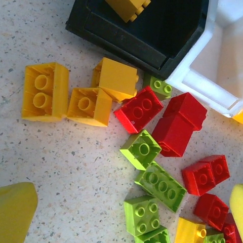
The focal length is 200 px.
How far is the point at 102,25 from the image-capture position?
0.188m

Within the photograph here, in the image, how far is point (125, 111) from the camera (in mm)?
207

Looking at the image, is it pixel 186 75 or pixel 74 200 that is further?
pixel 186 75

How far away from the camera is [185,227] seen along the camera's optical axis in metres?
0.230

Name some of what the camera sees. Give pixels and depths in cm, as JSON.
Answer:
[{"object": "loose legos", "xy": [175, 126], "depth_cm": 22.1}]

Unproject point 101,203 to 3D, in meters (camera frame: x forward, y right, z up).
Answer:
(0.204, -0.021, -0.085)

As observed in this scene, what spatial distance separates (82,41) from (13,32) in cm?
6.7

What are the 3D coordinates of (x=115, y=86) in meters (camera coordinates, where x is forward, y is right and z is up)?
(0.194, -0.006, 0.034)

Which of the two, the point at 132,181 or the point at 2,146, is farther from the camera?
the point at 132,181

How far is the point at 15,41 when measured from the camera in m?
0.190

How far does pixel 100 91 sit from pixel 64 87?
3.3cm

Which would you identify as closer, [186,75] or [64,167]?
[64,167]

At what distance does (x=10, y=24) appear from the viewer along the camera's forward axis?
0.191 meters

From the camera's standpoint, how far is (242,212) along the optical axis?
0.081 m

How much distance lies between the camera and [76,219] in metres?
0.191

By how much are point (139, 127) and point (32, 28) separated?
0.485 feet

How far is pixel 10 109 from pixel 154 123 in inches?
6.15

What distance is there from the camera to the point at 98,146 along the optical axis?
211 millimetres
